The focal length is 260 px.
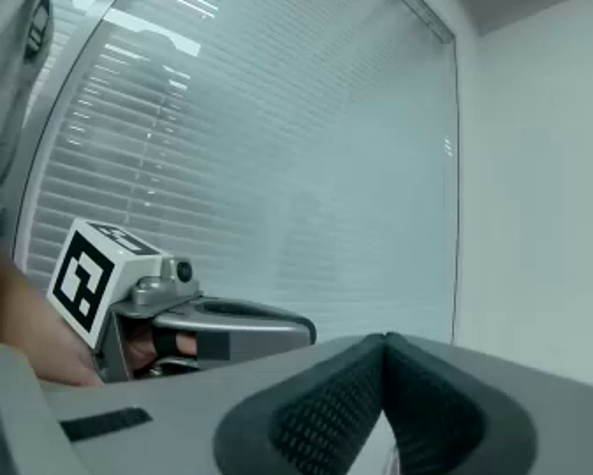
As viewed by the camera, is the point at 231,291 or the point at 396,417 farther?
the point at 231,291

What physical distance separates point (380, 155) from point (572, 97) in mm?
922

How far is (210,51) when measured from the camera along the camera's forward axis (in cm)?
44.0

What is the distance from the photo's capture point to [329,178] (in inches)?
22.20

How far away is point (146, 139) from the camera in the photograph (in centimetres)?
40.5

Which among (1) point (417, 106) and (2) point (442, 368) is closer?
(2) point (442, 368)

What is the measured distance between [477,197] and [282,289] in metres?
0.837

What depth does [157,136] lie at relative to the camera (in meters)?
0.412

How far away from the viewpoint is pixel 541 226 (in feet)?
2.385

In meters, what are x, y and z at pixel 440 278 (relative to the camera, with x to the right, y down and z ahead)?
(0.442, 0.140, 0.746)

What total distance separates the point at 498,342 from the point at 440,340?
379mm

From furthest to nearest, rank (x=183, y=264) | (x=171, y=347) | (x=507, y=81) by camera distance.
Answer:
(x=507, y=81)
(x=183, y=264)
(x=171, y=347)

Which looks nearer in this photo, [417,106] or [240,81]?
[240,81]

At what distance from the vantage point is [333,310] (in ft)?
1.845

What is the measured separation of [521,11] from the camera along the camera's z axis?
743 millimetres

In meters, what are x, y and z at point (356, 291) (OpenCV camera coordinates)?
(0.131, 0.124, 0.593)

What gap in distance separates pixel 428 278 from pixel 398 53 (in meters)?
0.727

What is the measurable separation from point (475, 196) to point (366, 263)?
60.9 centimetres

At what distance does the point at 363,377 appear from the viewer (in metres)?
0.096

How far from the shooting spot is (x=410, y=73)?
71.0 centimetres

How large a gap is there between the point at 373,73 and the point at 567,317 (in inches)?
42.14

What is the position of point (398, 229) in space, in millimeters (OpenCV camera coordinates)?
(264, -18, 661)

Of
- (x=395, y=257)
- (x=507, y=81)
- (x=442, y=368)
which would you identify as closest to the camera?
(x=442, y=368)
